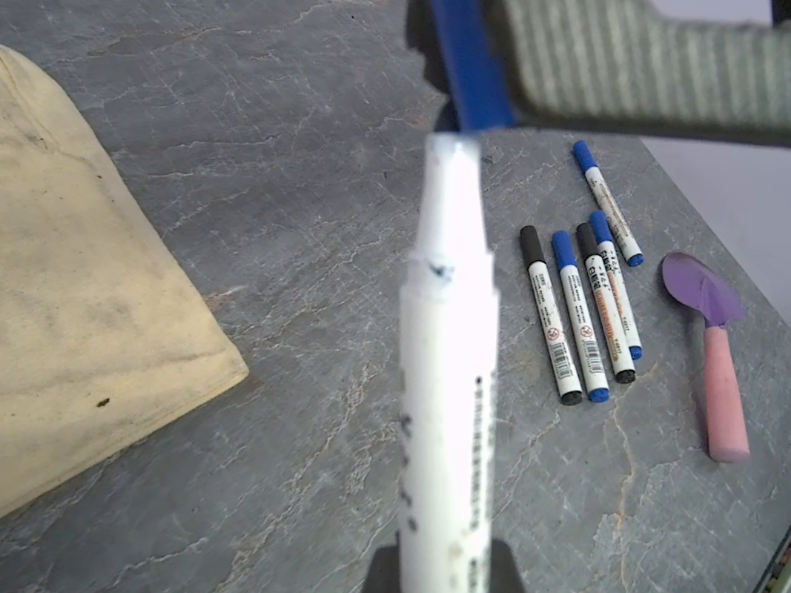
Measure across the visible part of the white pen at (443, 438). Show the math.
Actual size ≈ 1.2 cm
Opposite edges: (402, 438), (492, 439)
Size in the image = √((492 - 402)² + (439 - 438)²) = 90 px
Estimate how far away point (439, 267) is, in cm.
5.9
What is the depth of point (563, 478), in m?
0.307
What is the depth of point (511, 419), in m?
0.312
